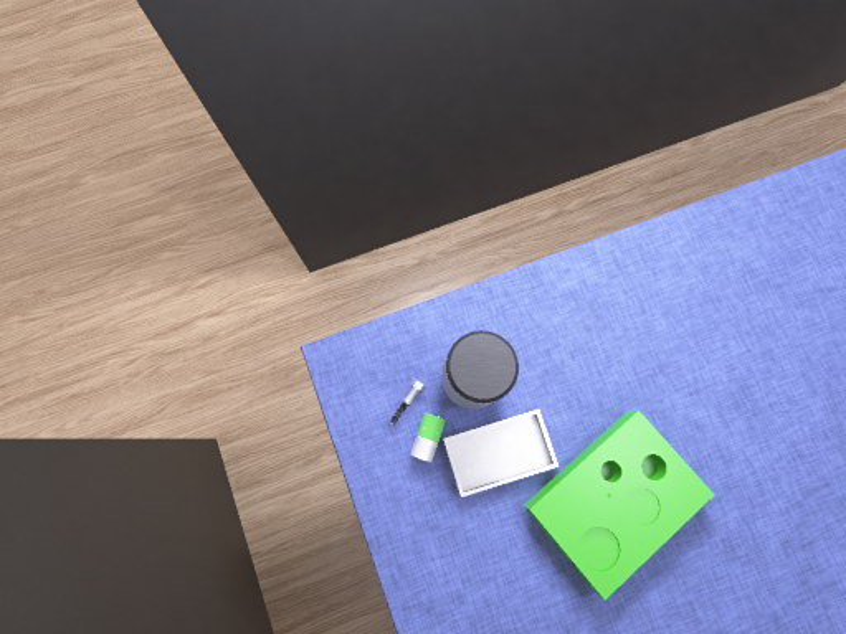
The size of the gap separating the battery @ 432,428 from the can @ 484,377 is 0.9 in.
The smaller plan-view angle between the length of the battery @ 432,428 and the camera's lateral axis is 71°.
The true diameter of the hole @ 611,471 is 0.9 in.
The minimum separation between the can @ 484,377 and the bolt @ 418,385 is 0.8 in.
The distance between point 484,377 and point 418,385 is 4.5 in.
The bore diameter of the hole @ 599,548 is 1.8 in.
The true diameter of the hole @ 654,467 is 1.1 in.
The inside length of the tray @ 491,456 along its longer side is 4.2 in.
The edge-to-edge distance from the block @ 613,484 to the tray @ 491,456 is 0.4 in.
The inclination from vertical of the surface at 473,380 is 90°.
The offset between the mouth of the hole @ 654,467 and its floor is 1.0 in.
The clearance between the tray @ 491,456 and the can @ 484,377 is 0.8 in.
